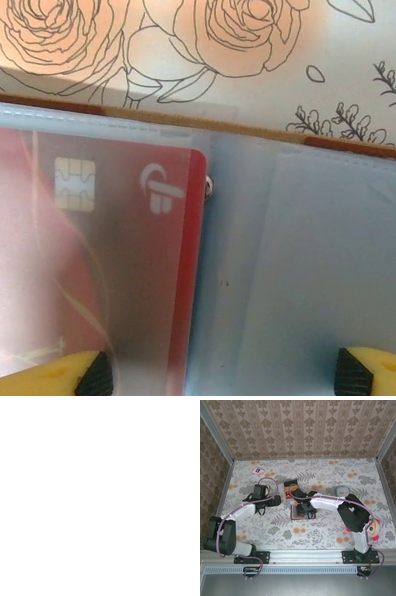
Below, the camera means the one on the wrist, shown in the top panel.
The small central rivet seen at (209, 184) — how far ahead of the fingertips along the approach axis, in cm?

1.0

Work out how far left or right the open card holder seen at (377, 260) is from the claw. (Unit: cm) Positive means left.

-3.3

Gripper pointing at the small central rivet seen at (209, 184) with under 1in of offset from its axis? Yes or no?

No.

